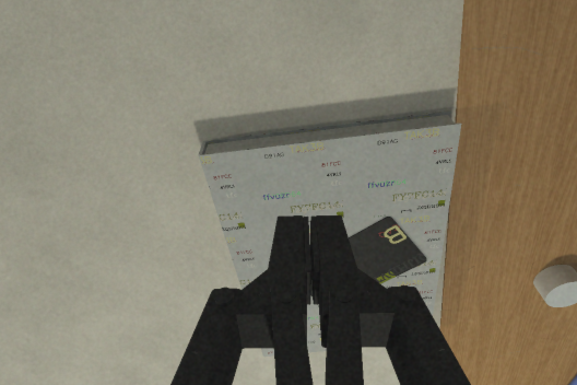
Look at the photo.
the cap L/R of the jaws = right
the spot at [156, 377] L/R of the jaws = left
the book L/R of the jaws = right
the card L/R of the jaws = right
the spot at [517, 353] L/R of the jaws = right
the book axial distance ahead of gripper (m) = 0.09
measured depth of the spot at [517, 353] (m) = 0.36
